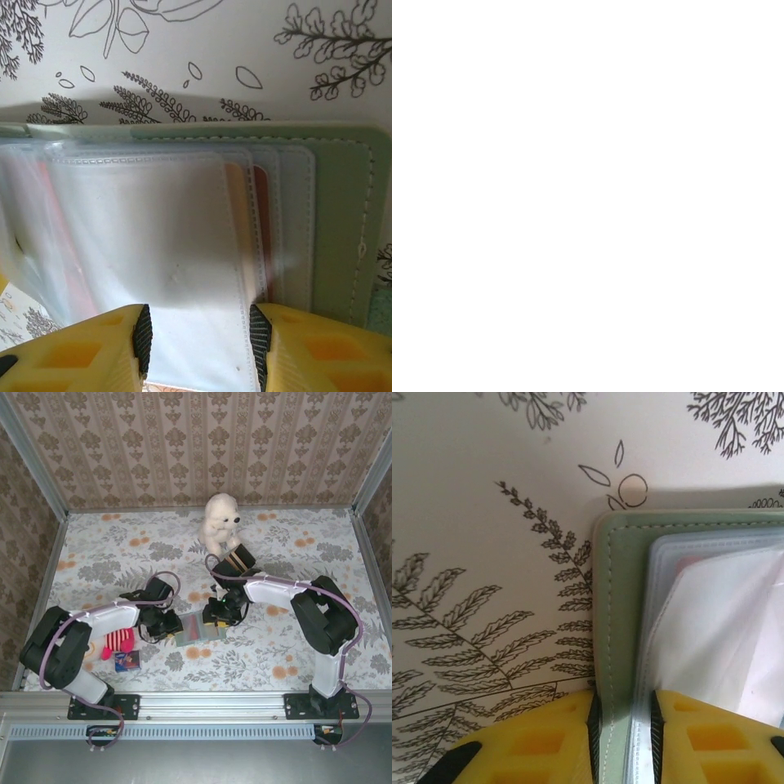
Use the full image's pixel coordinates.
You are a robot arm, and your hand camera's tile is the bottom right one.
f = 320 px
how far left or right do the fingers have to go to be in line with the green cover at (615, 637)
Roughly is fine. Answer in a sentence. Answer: The left-right offset of the green cover at (615, 637) with respect to the end effector is 3 mm to the left.
